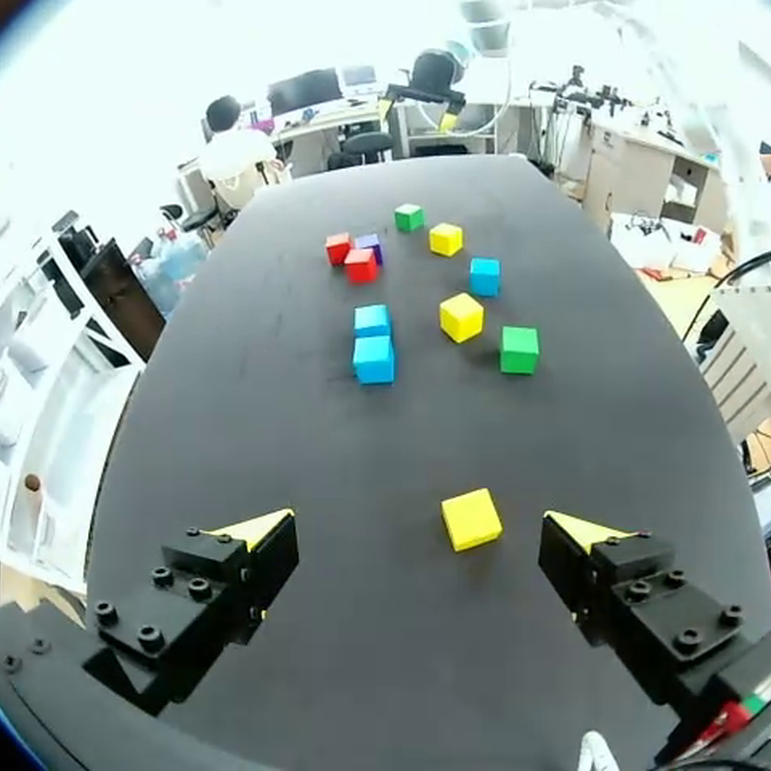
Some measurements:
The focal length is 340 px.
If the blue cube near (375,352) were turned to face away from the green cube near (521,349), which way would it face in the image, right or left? Left
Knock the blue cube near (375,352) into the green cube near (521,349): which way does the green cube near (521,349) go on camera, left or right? Right
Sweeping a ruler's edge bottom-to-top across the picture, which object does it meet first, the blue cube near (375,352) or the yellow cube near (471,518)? The yellow cube
